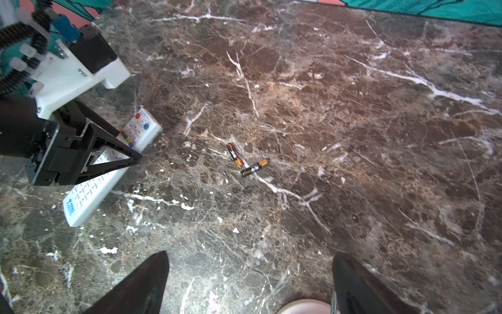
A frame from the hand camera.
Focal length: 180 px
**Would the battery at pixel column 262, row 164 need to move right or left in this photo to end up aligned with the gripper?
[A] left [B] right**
A

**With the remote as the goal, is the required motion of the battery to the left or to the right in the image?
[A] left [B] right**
A

